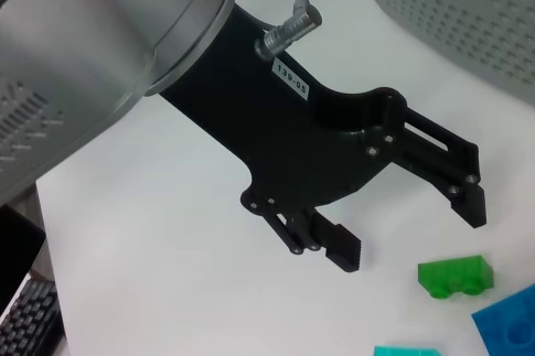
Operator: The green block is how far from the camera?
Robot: 30.9 cm.
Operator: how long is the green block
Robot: 3.3 cm.
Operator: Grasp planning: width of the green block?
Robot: 1.6 cm.
